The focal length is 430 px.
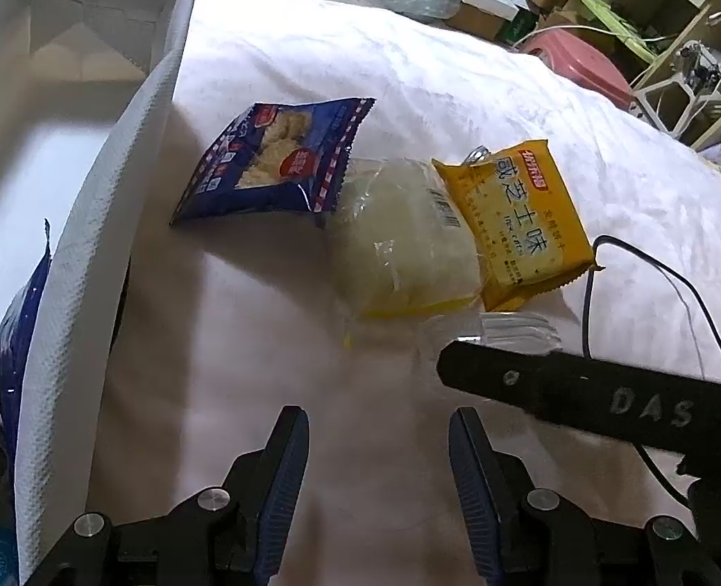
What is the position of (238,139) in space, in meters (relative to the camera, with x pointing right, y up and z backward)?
(-0.058, 0.073, -0.188)

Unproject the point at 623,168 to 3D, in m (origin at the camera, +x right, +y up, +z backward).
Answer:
(0.262, 0.128, -0.361)

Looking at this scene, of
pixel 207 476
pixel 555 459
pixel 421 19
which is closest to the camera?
pixel 207 476

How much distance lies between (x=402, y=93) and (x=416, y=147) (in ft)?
0.173

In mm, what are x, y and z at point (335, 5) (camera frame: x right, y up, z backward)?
(-27, 282, -352)

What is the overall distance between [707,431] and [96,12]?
0.987 feet

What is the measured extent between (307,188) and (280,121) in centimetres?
5.1

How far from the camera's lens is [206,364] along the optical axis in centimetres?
16.6

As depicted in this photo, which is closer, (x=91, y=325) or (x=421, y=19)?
(x=91, y=325)

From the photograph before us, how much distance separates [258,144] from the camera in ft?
0.589

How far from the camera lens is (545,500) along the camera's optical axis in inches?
2.67

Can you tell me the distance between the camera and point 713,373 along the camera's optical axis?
27.7 cm

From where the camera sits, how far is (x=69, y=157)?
0.178 metres

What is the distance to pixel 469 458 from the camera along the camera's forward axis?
0.090 m

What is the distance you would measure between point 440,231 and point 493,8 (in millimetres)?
1238

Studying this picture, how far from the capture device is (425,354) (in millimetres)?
199

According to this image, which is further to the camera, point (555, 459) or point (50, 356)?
point (555, 459)

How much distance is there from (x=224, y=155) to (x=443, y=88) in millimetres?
195

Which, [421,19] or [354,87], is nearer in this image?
[354,87]

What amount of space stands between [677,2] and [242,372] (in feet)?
4.936

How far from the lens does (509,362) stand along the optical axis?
132 mm

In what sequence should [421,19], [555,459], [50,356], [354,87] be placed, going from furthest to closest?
[421,19], [354,87], [555,459], [50,356]

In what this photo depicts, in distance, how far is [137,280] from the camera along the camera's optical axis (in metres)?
0.171
